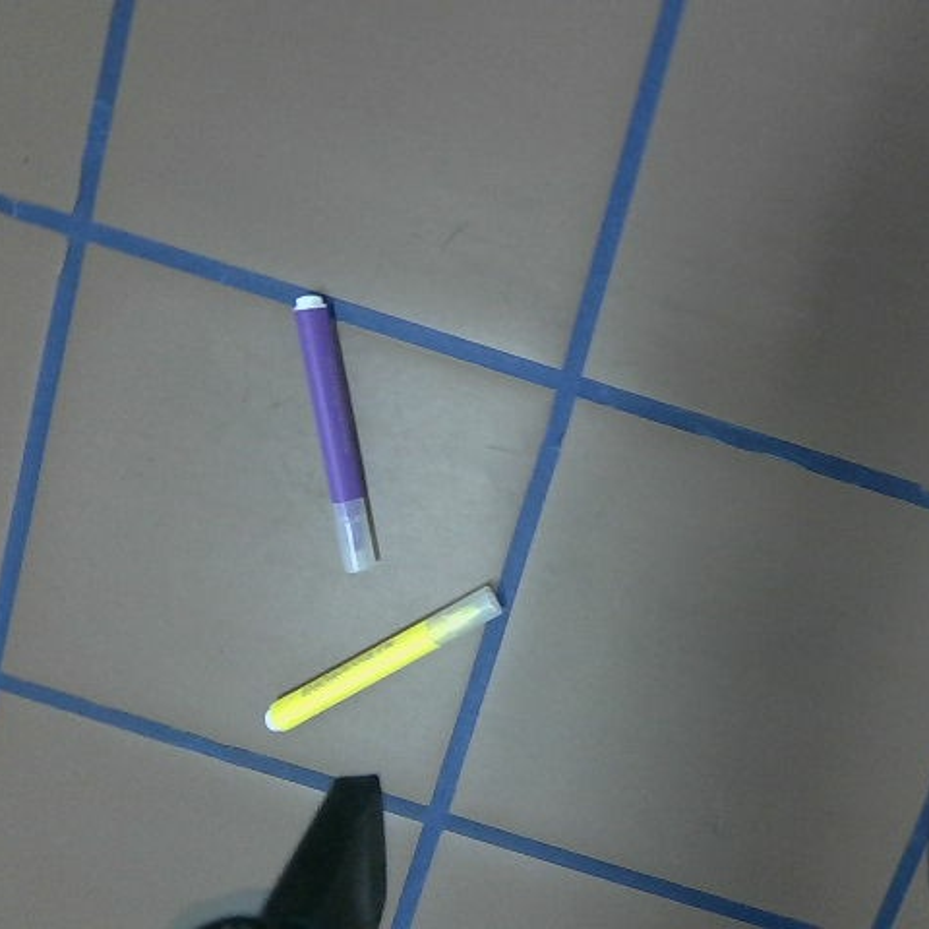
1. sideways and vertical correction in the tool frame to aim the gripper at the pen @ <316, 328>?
0.139 meters to the left, then 0.093 meters up
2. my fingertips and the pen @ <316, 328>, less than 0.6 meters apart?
yes
